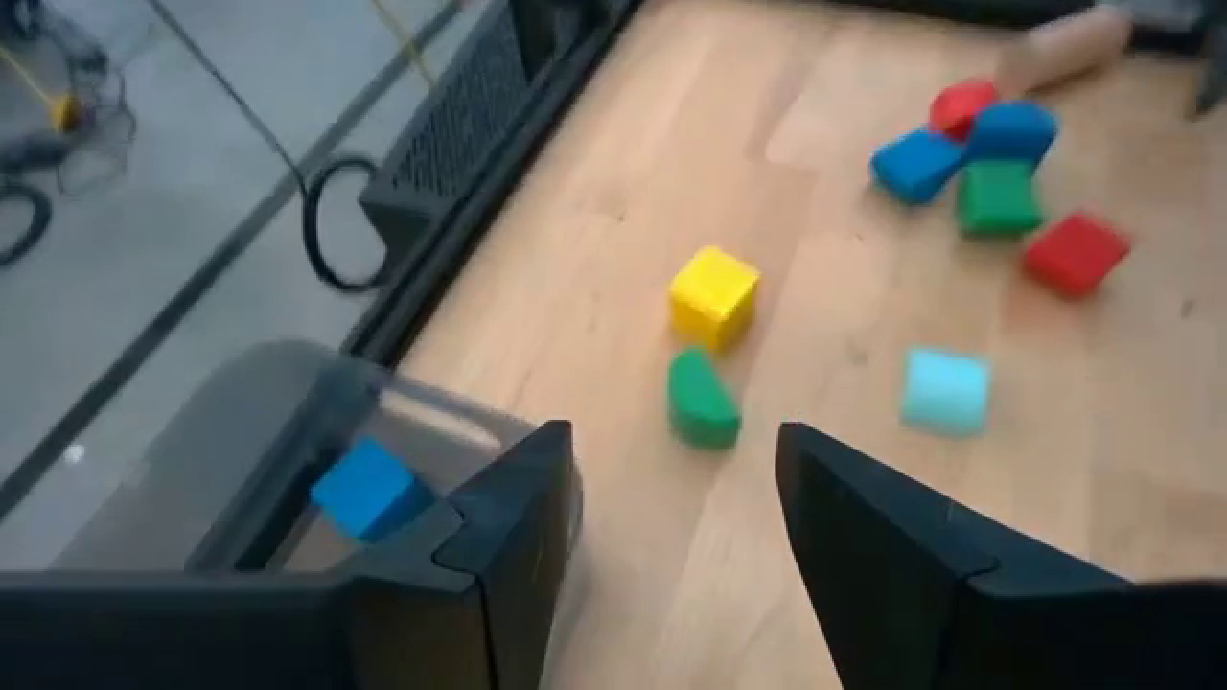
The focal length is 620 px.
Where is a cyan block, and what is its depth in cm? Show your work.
Pixel: (944, 390)
Edge pixels: (942, 431), (950, 351)
Apparent span = sqrt((950 - 942)**2 + (431 - 351)**2) = 80 px
Actual span ~ 3.4 cm
Depth = focal length * actual span / apparent span = 620 * 3.4 / 80 = 26.4 cm
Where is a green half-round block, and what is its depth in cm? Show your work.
Pixel: (704, 399)
Edge pixels: (702, 349), (702, 447)
Apparent span = 447 - 349 = 98 px
Actual span ~ 4.0 cm
Depth = focal length * actual span / apparent span = 620 * 4.0 / 98 = 25.3 cm
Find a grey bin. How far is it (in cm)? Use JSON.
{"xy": [288, 414], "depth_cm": 24.2}
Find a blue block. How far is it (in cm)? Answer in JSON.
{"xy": [369, 487], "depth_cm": 23.4}
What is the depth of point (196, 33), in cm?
205.3
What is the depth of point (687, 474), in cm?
26.1
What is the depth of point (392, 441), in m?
0.252
